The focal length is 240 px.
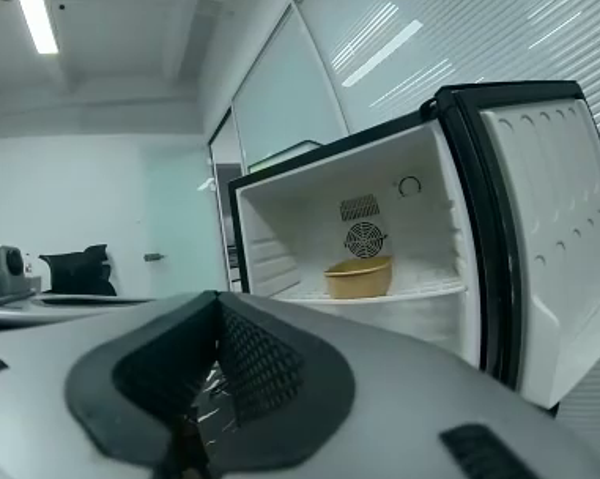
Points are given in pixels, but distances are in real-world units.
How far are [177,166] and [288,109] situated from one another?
1.772 meters

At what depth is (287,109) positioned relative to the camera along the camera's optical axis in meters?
1.335

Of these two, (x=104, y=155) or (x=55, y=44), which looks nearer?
(x=55, y=44)

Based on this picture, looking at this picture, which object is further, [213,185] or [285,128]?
[213,185]

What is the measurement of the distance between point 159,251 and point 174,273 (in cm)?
28.5

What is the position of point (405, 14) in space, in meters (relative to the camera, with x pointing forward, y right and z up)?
(0.655, 0.465, 0.776)

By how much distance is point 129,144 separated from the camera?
209.0cm

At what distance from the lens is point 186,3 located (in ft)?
4.304

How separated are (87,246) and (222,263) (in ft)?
4.924

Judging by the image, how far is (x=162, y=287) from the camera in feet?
7.368

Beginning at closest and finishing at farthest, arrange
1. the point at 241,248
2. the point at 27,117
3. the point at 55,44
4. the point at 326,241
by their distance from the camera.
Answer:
the point at 241,248 < the point at 326,241 < the point at 55,44 < the point at 27,117

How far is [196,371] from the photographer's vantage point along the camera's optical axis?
0.096 m

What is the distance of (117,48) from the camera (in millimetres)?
1527

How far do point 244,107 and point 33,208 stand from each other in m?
2.431

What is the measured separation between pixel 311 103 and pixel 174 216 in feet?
6.436

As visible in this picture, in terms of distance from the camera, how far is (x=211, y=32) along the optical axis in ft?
6.101

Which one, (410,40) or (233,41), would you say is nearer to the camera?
(410,40)

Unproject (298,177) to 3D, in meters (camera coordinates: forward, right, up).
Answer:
(0.439, 0.000, 0.114)

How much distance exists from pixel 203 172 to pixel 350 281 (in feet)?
8.719

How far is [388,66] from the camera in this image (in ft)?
2.629

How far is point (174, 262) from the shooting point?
2.338 meters

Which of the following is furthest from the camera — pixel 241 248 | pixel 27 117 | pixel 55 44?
pixel 27 117

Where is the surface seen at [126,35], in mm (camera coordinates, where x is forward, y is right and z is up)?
(1441, -1718, 2130)
